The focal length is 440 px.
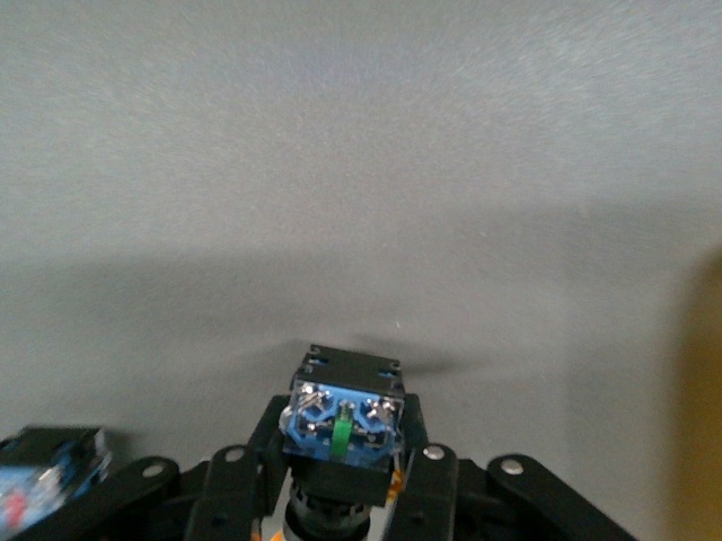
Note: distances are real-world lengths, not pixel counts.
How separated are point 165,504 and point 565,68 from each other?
18.3 centimetres

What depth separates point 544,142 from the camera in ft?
0.522

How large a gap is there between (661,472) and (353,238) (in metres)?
0.167

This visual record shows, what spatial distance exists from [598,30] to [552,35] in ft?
0.053

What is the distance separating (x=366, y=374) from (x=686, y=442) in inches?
5.85

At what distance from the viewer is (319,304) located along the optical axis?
173 millimetres

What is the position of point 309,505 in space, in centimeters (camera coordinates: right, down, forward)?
(-1.6, 7.0, 13.1)

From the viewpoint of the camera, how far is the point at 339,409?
12.5cm

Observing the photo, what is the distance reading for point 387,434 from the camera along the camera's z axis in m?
0.125

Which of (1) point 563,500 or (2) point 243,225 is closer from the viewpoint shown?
(1) point 563,500

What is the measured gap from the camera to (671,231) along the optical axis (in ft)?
0.542

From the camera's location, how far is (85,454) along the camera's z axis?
0.178 m

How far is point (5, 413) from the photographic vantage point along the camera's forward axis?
0.185 metres

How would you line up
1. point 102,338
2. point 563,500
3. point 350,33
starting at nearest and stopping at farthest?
point 563,500
point 350,33
point 102,338

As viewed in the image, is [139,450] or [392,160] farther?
[139,450]

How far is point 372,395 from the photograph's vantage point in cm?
12.7

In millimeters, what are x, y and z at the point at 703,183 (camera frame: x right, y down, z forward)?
(127, -33, 161)

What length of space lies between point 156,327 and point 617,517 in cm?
21.5

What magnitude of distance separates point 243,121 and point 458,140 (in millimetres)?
79

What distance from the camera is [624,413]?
0.181 meters

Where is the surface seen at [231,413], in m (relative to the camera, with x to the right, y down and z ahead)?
(-0.056, 0.060, 0.184)

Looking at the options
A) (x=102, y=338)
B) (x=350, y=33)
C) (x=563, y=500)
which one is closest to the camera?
(x=563, y=500)

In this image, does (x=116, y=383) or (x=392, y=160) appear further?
(x=116, y=383)
